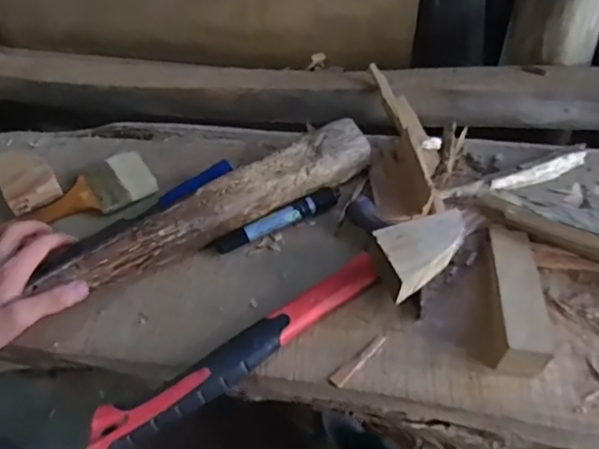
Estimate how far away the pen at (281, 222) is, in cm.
56.9
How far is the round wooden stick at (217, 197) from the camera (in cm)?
55.7
